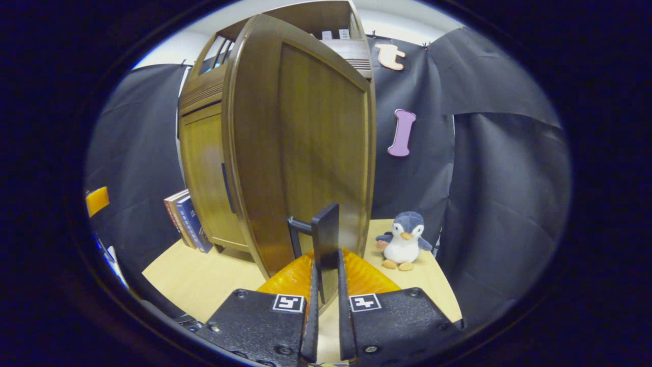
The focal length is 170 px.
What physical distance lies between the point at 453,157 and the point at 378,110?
1.981ft

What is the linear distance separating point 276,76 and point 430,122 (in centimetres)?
100.1

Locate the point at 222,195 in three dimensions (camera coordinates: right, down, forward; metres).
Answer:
(-0.293, 0.027, 0.386)

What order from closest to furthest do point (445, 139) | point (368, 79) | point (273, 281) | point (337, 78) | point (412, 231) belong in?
point (273, 281), point (337, 78), point (368, 79), point (412, 231), point (445, 139)

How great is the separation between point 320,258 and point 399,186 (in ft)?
3.175

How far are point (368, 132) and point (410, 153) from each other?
0.744 metres

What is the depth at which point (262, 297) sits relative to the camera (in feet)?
0.192

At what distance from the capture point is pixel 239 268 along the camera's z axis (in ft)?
1.485

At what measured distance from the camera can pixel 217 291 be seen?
330 millimetres

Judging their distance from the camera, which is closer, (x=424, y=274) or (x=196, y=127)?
(x=196, y=127)

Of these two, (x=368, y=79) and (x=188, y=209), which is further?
(x=188, y=209)

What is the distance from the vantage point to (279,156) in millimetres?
117

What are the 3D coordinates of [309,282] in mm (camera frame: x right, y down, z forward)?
(-11, 69, 87)

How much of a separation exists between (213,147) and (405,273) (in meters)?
0.729

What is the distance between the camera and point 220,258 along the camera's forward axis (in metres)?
0.492

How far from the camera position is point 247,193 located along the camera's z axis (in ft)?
0.317

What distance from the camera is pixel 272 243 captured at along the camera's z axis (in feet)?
0.400

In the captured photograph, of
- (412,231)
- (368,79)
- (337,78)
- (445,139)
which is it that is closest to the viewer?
(337,78)

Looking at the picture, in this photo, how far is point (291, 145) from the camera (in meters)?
0.126

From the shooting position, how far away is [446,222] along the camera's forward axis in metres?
0.861

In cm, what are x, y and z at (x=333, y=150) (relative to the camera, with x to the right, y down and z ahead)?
(0.7, -4.9, 18.6)

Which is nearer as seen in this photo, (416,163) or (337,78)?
(337,78)
